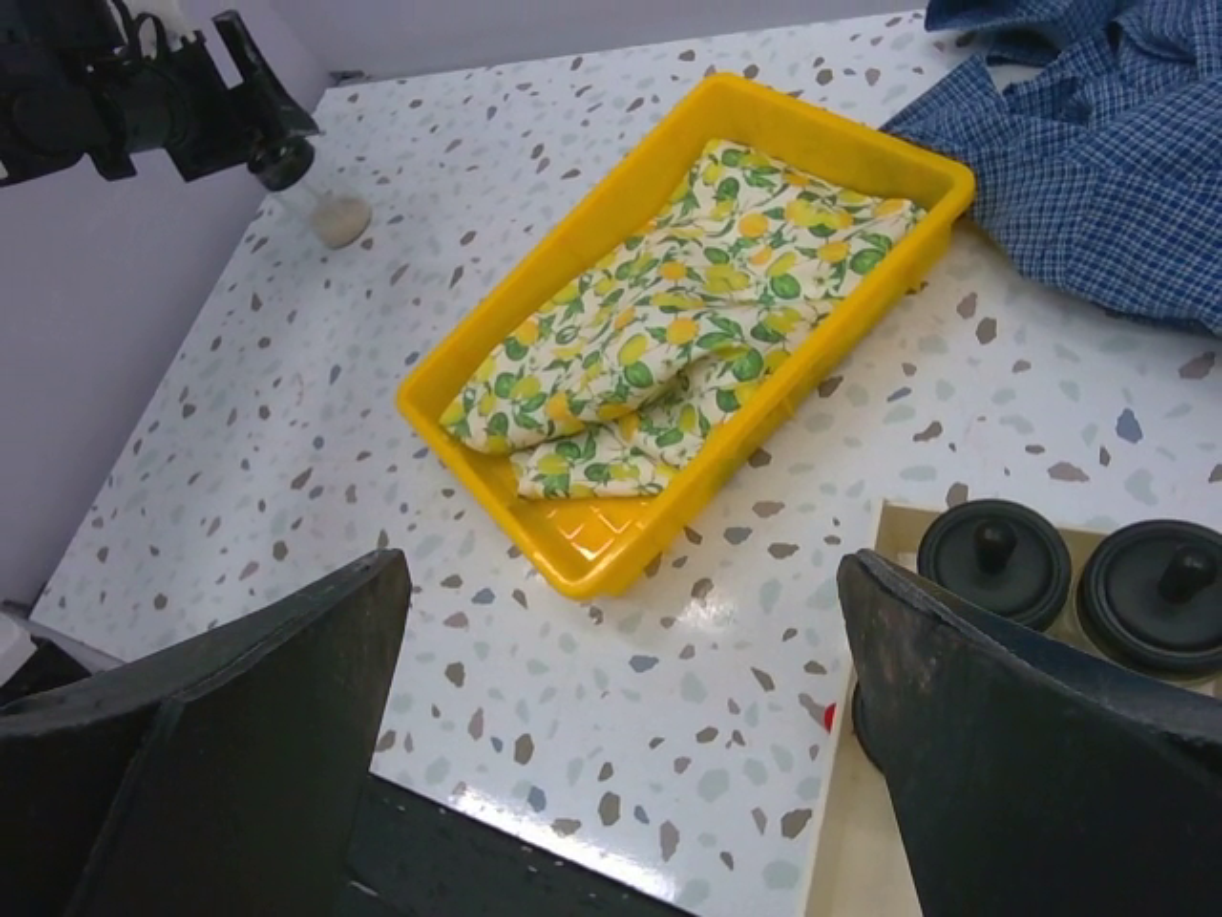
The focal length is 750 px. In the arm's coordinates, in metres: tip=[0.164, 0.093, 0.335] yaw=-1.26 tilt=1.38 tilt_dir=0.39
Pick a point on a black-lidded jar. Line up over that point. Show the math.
Black-lidded jar: at (1152, 577)
Where the gripper would land: (824, 735)
Gap right in the picture ≈ 0.141 m
Gap up in the picture ≈ 0.046 m
Picture right, in the arm's axes = (cos(yaw), sin(yaw)) = (cos(-1.26), sin(-1.26)) = (0.306, -0.952)
Picture up, in the arm's axes = (-sin(yaw), cos(yaw)) = (0.952, 0.306)
Move = gap right × picture right + gap up × picture up = 0.141 × (0.306, -0.952) + 0.046 × (0.952, 0.306) = (0.087, -0.120) m
Goal = tip + move = (0.164, 0.093) + (0.087, -0.120) = (0.251, -0.027) m
Distance to move = √(0.087² + (-0.120)²) = 0.148 m
Already lined up (within 0.02 m)? 0.148 ≥ 0.02, so no
